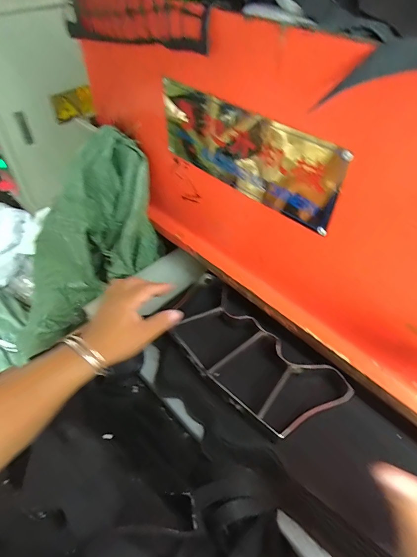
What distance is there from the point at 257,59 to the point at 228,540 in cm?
50.4

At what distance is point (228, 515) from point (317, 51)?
463 mm

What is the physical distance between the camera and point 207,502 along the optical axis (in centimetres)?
39.1

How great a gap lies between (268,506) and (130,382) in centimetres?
26.1

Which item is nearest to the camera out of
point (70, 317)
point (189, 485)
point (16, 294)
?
point (189, 485)

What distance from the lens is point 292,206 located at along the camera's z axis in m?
0.628

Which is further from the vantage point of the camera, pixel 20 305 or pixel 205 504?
pixel 20 305

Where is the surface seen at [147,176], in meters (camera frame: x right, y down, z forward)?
(-0.103, -0.173, 0.573)

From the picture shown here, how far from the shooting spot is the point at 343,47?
284 mm

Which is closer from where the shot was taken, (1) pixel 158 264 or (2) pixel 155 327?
(2) pixel 155 327

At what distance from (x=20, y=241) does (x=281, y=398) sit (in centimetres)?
98.9

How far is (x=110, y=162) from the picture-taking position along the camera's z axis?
576mm

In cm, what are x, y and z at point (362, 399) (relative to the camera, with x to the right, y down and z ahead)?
(20.8, 16.4, 45.7)

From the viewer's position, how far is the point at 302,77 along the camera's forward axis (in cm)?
31.5

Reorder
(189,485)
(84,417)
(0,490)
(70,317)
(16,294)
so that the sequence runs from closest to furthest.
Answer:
(0,490) < (189,485) < (84,417) < (70,317) < (16,294)

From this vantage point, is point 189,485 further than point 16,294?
No

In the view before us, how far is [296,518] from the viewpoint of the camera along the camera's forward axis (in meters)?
0.388

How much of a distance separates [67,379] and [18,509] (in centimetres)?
14.3

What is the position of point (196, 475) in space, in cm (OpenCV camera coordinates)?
(-1.5, 25.1, 43.3)

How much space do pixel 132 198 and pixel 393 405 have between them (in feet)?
1.615

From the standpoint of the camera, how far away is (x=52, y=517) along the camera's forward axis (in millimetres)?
360

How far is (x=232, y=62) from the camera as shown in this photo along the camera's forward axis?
35.2 cm

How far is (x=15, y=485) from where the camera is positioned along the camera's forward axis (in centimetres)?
36.9
